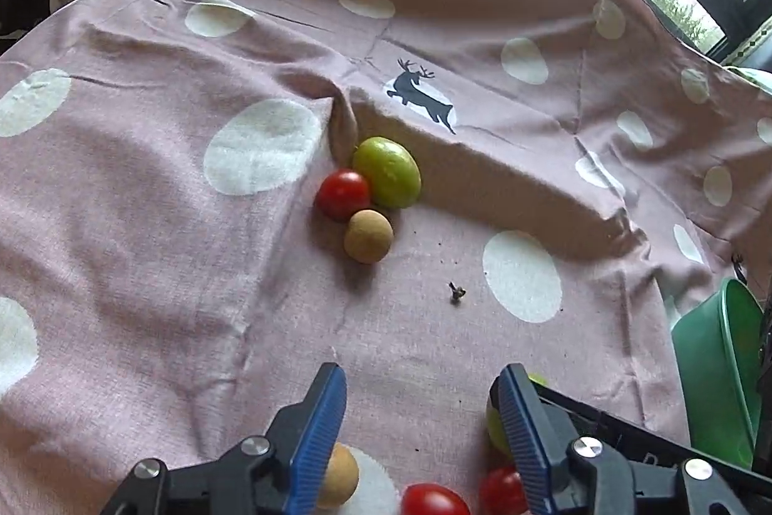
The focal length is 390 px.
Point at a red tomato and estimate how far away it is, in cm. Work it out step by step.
Pixel: (344, 195)
Edge pixels: (318, 209), (367, 180)
Apparent size = √((367 − 318)² + (209 − 180)²) = 57 px
Physical size ≈ 3.0 cm
Depth = focal length × physical size ÷ apparent size = 390 × 3.0 ÷ 57 = 20.5 cm
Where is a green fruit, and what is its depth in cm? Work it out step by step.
Pixel: (387, 171)
Edge pixels: (368, 137), (408, 206)
Apparent size = √((408 − 368)² + (206 − 137)²) = 80 px
Physical size ≈ 4.6 cm
Depth = focal length × physical size ÷ apparent size = 390 × 4.6 ÷ 80 = 22.4 cm
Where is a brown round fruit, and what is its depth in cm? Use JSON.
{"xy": [340, 478], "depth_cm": 12.6}
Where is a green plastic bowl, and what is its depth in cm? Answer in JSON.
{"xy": [716, 368], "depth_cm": 20.2}
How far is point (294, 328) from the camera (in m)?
0.17
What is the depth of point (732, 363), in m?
0.19
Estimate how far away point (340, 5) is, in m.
0.33
